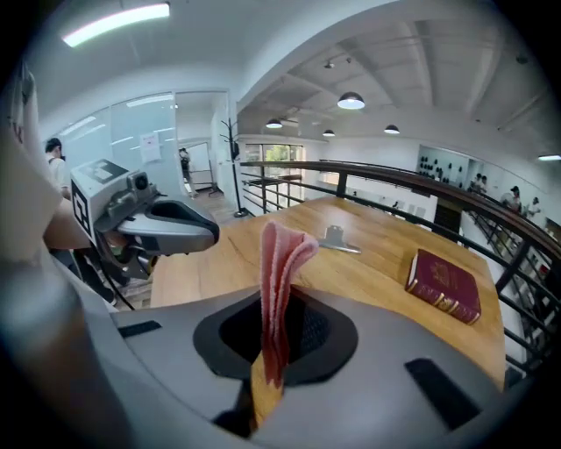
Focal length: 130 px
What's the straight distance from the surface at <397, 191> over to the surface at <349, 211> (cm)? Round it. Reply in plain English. The surface at <397, 191> and the surface at <349, 211> sit about 536 cm from each other.
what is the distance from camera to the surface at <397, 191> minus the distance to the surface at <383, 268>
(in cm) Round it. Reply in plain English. Relative to the camera, the surface at <397, 191> is deeper than the surface at <383, 268> by 369 cm.
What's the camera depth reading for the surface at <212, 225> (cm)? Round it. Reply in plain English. The depth of the surface at <212, 225> is 13 cm.
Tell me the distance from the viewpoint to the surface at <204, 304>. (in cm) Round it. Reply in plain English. The surface at <204, 304> lies at roughly 6 cm from the camera.
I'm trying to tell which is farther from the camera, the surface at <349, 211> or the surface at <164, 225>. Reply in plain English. Of the surface at <349, 211> and the surface at <164, 225>, the camera is farther from the surface at <349, 211>.
